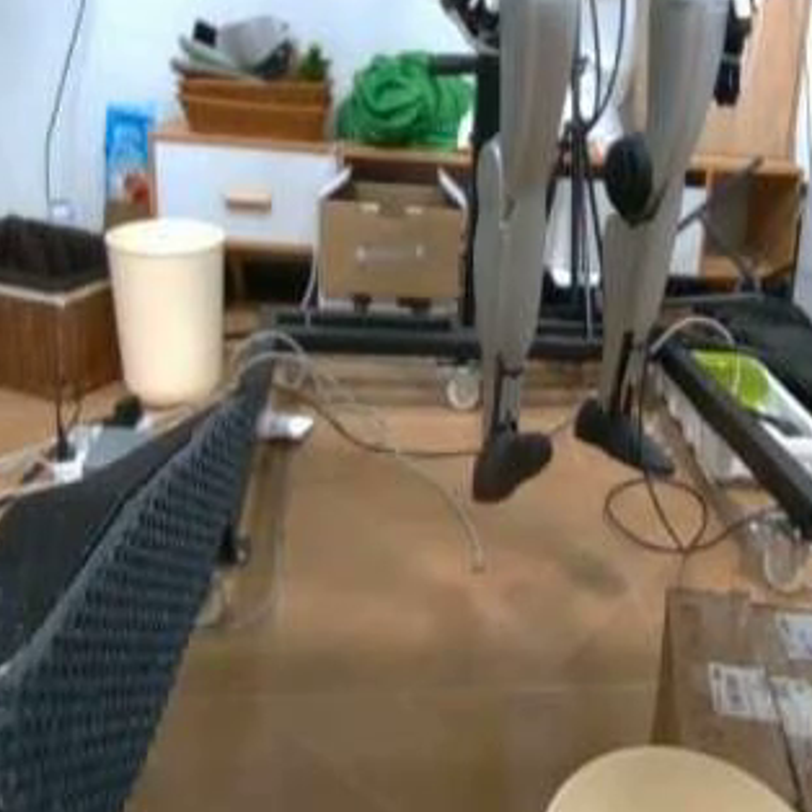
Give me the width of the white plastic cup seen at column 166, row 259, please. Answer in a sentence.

My estimate is 0.7 feet.

